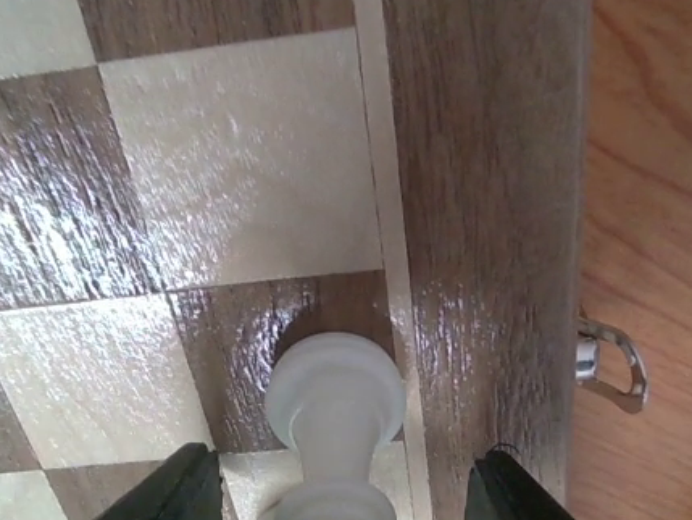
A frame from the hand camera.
Please report the distance between the lens and the spot at pixel (110, 139). Reply in plain English.
The range from the camera to the spot at pixel (110, 139) is 7.6cm.

Kindly provide the distance between the spot at pixel (79, 446) and the spot at pixel (110, 139). Reply in plain English.
From the spot at pixel (79, 446) to the spot at pixel (110, 139) it is 5.2cm.

What distance separates the spot at pixel (113, 67) from the camera? Reply in plain English.
From the lens, the spot at pixel (113, 67) is about 7.2cm away.

What depth would a depth sensor at the camera report for the spot at pixel (571, 141)? Reply in plain English.
The spot at pixel (571, 141) lies at roughly 7.5cm from the camera.

Determine the distance from the spot at pixel (236, 314) to the spot at pixel (571, 141). Reply in plain English.
The spot at pixel (236, 314) and the spot at pixel (571, 141) are 4.9cm apart.

Is the spot at pixel (242, 33) in front of the spot at pixel (79, 446), as seen from the camera?
Yes

